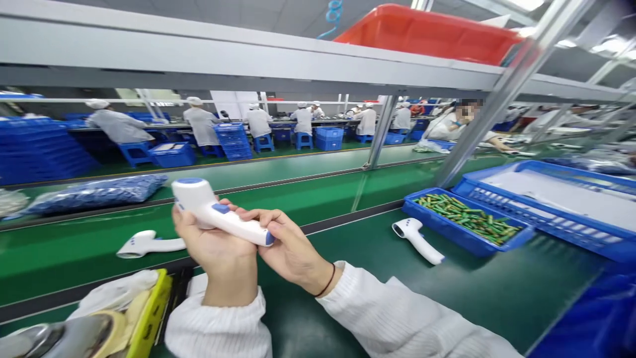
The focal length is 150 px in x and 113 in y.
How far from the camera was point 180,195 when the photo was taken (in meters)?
0.190

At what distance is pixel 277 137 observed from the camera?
190.14 inches

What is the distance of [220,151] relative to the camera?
330.9 cm

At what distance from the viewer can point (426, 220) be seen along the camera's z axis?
0.458 m

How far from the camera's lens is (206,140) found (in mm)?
3477

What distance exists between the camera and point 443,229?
0.424 meters

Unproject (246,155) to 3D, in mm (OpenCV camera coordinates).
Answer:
(-1398, -720, 3325)

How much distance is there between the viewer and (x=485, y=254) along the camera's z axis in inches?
14.23

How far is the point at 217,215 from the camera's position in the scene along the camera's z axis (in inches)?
7.74

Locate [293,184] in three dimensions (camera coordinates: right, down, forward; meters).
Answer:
(-0.078, 0.022, 0.656)

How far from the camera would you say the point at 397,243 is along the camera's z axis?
0.424 m

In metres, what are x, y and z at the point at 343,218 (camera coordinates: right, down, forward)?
(0.103, 0.162, 0.502)
